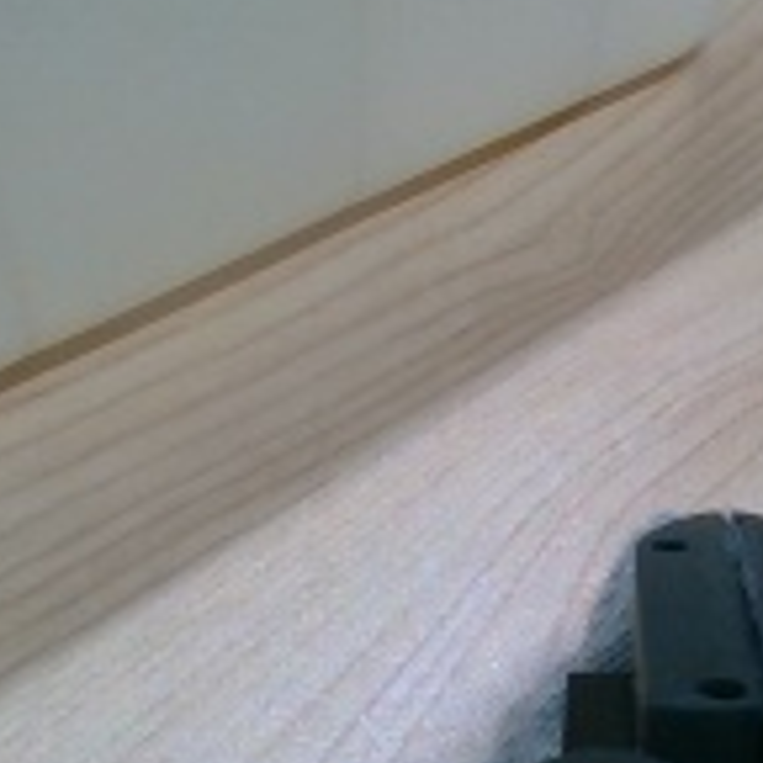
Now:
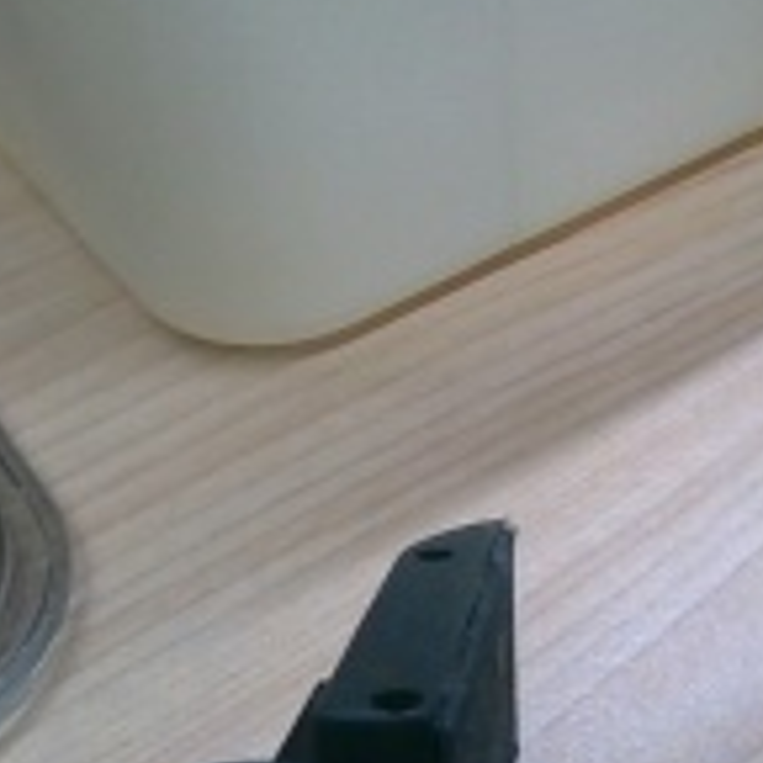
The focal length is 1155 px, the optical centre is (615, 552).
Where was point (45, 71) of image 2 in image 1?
out of view
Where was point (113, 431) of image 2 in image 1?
out of view
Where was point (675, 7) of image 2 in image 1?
out of view
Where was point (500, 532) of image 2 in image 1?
moved
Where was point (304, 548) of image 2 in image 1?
out of view
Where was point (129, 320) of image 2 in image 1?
out of view
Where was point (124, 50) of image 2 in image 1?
out of view
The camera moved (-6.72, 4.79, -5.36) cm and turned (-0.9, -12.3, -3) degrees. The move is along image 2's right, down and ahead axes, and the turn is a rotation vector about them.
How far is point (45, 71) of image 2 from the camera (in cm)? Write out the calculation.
In image 1: out of view, so can't triangulate
Depth by eye ≈ 15.0 cm
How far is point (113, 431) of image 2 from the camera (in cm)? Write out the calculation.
In image 1: out of view, so can't triangulate
Depth by eye ≈ 17.3 cm
